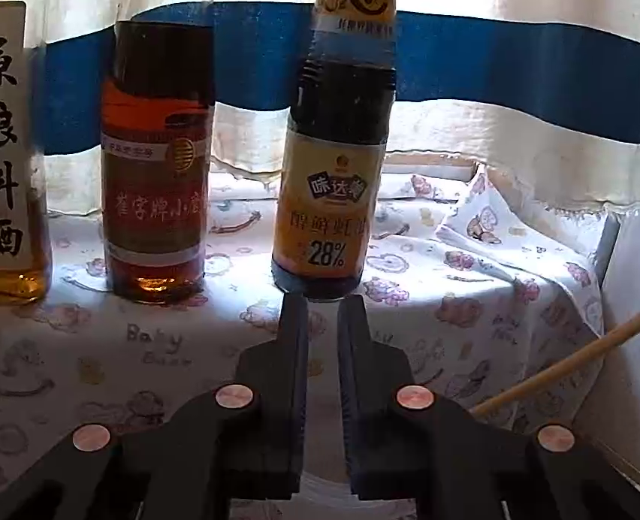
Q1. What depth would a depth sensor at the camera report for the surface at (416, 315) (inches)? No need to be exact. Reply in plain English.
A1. From where the picture was taken, the surface at (416, 315) is about 12 inches away.

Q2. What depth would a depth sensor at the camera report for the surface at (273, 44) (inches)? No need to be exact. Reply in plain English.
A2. From where the picture was taken, the surface at (273, 44) is about 9 inches away.

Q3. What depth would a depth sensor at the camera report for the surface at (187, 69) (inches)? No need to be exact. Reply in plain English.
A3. From where the picture was taken, the surface at (187, 69) is about 8 inches away.

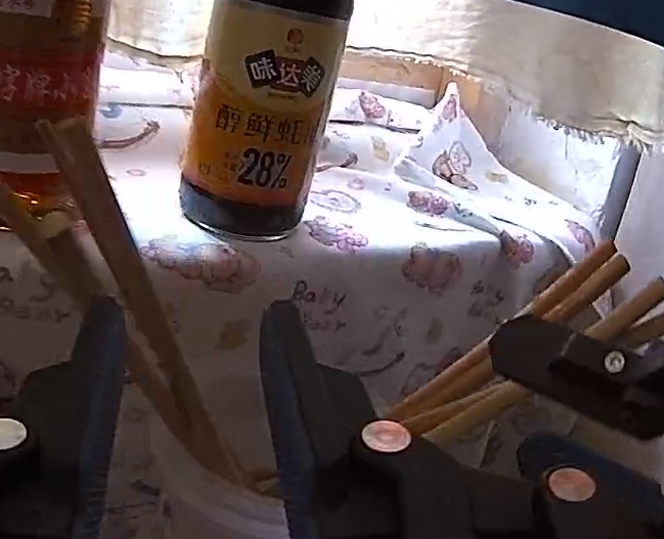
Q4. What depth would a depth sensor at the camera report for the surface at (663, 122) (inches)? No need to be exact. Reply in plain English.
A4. From where the picture was taken, the surface at (663, 122) is about 12 inches away.

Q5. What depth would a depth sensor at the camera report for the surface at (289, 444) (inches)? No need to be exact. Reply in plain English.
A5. From where the picture was taken, the surface at (289, 444) is about 4 inches away.

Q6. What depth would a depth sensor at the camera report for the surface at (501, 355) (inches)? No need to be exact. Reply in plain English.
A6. From where the picture was taken, the surface at (501, 355) is about 6 inches away.

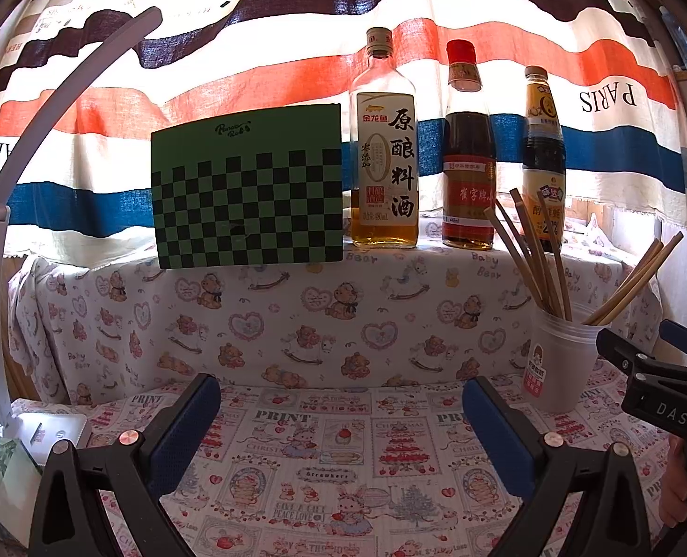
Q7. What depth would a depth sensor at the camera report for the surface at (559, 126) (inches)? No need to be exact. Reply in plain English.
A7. From where the picture was taken, the surface at (559, 126) is about 9 inches away.

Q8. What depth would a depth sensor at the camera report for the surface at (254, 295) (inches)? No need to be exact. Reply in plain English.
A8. From where the picture was taken, the surface at (254, 295) is about 10 inches away.

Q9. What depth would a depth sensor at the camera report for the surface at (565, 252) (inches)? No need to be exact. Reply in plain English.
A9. From where the picture was taken, the surface at (565, 252) is about 12 inches away.

